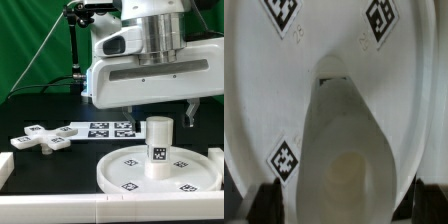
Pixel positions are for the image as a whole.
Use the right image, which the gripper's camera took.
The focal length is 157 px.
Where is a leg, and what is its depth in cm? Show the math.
Position in the image: (349, 150)
Edges: (302, 149), (390, 149)
Size in pixels = 390 - 302 = 88 px
True size ≈ 3.7 cm
Depth = focal length · true size / size in pixels = 157 · 3.7 / 88 = 6.6 cm
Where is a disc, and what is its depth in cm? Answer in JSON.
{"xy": [259, 90], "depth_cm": 15.1}
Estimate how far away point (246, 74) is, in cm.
14.7
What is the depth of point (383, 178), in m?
0.07
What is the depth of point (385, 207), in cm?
7.2
